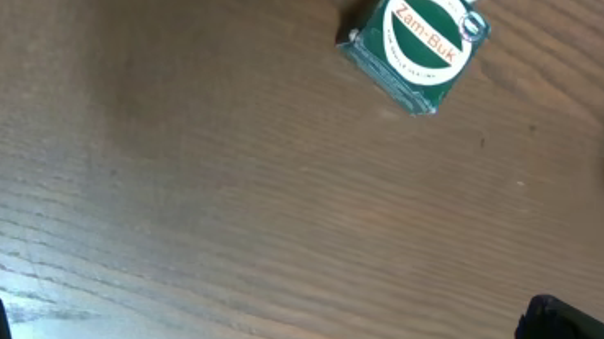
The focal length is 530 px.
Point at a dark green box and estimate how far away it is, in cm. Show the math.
Pixel: (416, 40)
Opposite edges: (378, 2), (459, 74)
Apparent size = sqrt((459 - 378)^2 + (74 - 2)^2) = 108 px
Actual size: about 6.0 cm
Depth = focal length * actual size / apparent size = 530 * 6.0 / 108 = 29.4 cm
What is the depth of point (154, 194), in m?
0.272
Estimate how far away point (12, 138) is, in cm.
25.4
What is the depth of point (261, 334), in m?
0.289
